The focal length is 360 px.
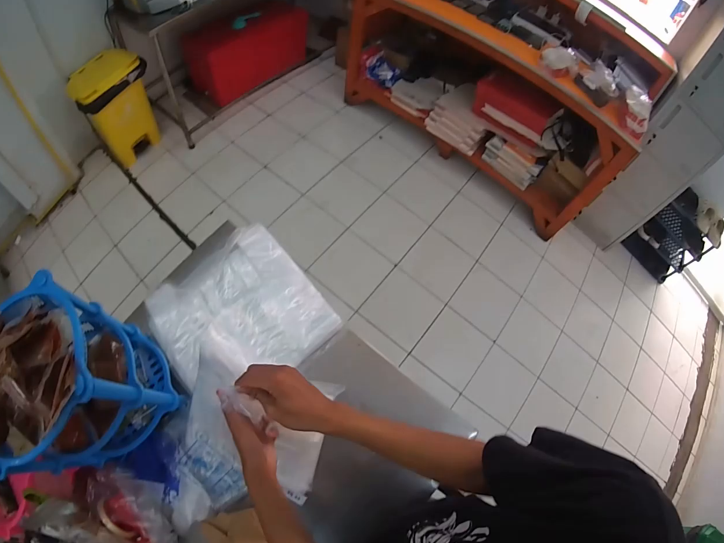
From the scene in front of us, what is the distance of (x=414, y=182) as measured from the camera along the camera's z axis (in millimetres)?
1902

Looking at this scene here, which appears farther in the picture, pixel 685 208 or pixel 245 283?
pixel 685 208

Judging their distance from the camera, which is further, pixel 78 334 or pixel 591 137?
pixel 591 137

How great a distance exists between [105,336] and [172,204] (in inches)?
58.36

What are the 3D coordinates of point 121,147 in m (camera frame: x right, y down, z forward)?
(-1.457, -0.744, 1.701)

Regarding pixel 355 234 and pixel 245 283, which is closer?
pixel 245 283

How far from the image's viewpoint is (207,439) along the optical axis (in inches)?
20.10

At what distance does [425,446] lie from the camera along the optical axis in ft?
1.290

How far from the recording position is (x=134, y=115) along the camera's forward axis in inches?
62.46

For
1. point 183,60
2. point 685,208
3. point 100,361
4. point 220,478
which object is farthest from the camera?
point 183,60

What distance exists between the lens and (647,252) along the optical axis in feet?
5.844

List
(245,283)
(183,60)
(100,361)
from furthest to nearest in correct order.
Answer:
(183,60) > (245,283) > (100,361)

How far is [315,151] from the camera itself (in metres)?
1.953

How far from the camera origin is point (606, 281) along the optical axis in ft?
5.857

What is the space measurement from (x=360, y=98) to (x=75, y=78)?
67.64 inches

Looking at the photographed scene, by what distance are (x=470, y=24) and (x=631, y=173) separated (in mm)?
1118

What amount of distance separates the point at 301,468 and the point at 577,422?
5.097 ft

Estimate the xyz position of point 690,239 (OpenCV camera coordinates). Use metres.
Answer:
(2.176, -0.211, 1.590)

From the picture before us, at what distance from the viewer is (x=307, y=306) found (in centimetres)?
67.7

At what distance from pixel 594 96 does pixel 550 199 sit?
0.657 metres

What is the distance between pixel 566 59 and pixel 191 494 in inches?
71.64

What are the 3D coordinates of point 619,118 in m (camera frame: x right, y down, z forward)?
(1.064, -0.633, 1.086)

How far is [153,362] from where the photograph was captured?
1.972 feet
